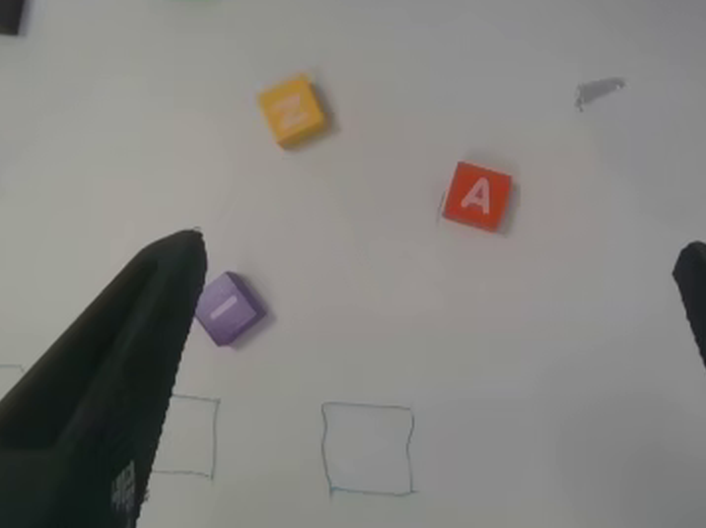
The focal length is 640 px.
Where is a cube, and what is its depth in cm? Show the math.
Location: (229, 308)
Edges: (203, 326), (252, 290)
Size in pixels = √((252 - 203)² + (326 - 290)²) = 61 px
Physical size ≈ 3.3 cm
Distance from the camera = focal length · physical size / size in pixels = 640 · 3.3 / 61 = 34.6 cm
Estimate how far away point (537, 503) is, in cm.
34.2
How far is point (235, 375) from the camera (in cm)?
36.0
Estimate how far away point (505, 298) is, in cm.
35.0
